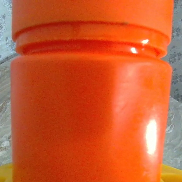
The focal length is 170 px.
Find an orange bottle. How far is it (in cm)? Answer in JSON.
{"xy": [90, 121], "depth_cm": 4.7}
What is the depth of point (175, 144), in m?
0.494
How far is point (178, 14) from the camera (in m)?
0.529
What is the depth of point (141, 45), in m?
0.051
